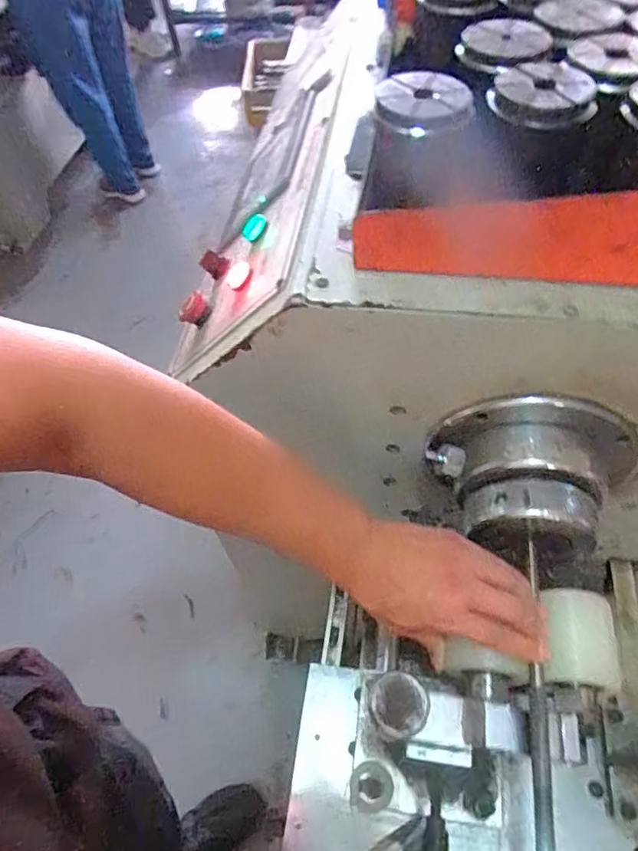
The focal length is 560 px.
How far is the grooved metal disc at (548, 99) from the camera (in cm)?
40.8
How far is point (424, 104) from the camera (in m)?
0.40
